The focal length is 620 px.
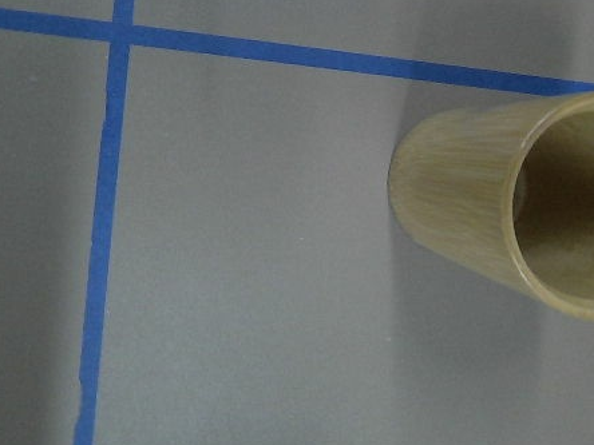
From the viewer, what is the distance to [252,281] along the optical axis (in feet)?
1.10

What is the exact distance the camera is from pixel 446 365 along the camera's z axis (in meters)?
0.36

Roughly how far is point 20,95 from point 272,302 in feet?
0.55

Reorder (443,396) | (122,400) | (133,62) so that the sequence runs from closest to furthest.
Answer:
1. (133,62)
2. (122,400)
3. (443,396)

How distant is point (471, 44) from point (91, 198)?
219mm

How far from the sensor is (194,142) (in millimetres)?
321

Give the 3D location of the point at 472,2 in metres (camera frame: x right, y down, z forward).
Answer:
(0.096, -0.120, 0.331)

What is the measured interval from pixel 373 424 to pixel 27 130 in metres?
0.24

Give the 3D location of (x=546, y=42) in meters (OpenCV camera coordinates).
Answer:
(0.138, -0.100, 0.340)

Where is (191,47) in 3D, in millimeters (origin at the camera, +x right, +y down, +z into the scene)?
(-54, -91, 314)

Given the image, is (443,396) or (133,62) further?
(443,396)

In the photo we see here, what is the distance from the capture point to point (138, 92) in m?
0.31

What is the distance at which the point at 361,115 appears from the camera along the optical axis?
331 mm

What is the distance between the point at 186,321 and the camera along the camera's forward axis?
1.094 ft

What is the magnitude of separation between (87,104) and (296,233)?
0.13 m

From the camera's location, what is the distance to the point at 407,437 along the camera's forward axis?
14.18 inches

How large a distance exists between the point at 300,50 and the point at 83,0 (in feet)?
0.37

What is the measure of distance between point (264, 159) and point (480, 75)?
0.13 meters

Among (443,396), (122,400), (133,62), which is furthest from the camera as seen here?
(443,396)

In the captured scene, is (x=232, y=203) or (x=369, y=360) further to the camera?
(x=369, y=360)

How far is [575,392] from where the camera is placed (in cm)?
37.1

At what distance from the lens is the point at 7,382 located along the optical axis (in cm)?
32.4

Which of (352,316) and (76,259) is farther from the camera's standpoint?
(352,316)
